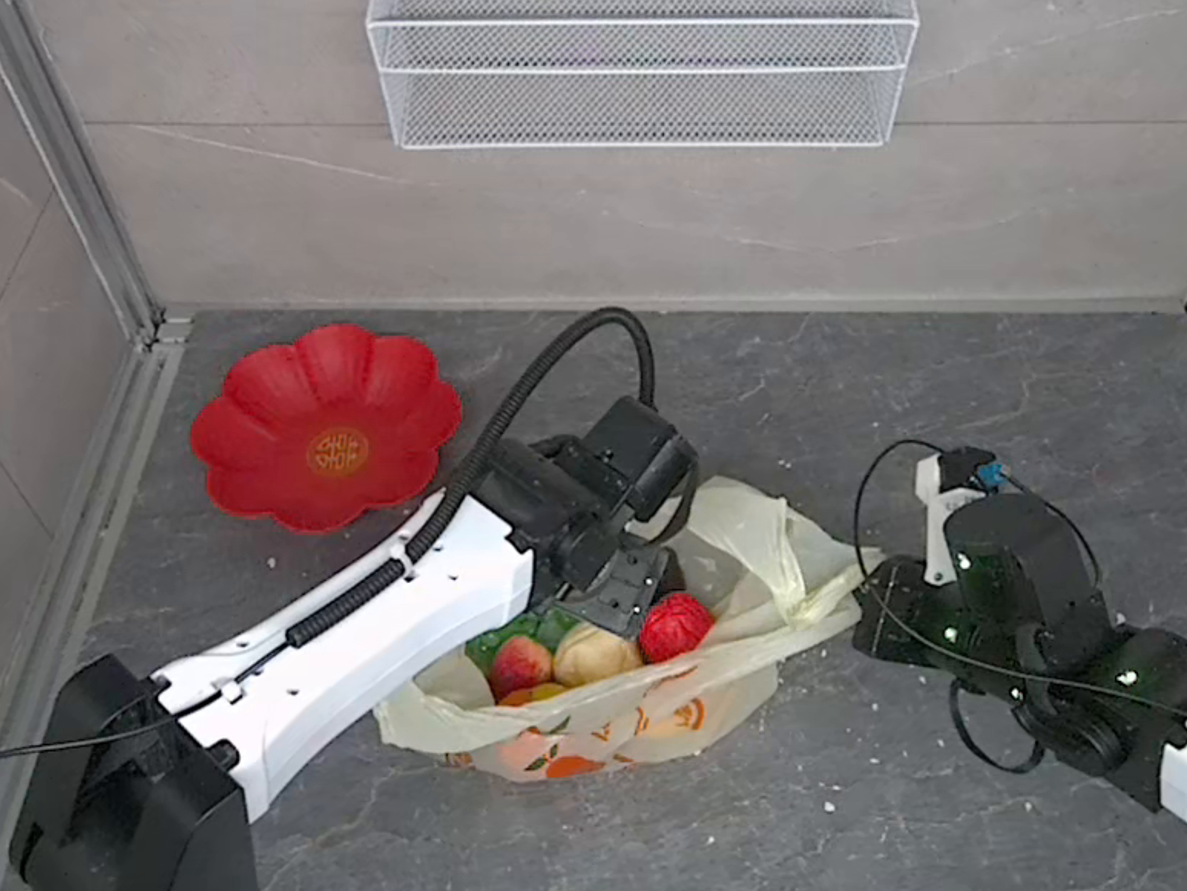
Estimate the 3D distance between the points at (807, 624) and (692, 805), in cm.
21.0
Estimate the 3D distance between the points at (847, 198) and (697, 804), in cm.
63.8
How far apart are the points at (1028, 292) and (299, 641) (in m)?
0.994
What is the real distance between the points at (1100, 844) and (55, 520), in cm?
98.8
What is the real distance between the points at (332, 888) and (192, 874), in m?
0.456
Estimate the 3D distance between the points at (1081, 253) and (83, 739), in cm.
108.7
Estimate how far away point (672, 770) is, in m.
0.901
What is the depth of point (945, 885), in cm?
85.1
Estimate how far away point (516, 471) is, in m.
0.593
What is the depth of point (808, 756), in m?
0.914
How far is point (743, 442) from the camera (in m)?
1.120
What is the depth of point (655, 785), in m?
0.897
